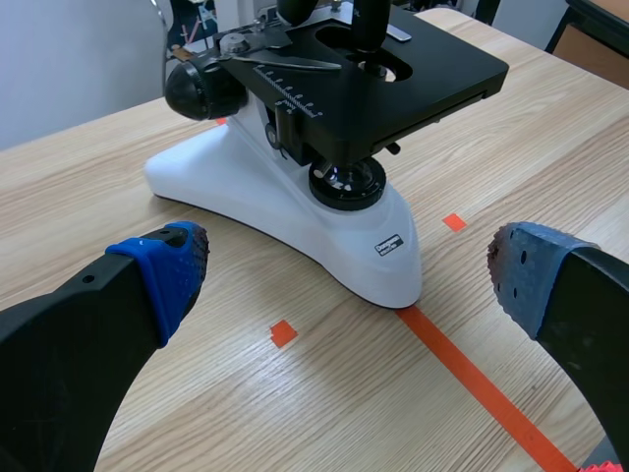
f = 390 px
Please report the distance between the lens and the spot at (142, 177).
17.1 in.
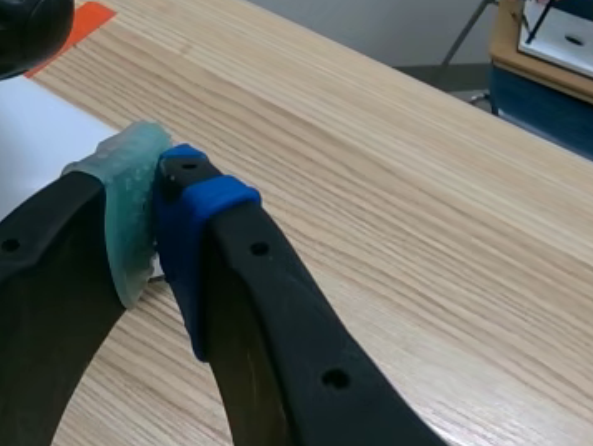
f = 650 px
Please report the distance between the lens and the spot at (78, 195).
3.9 in.
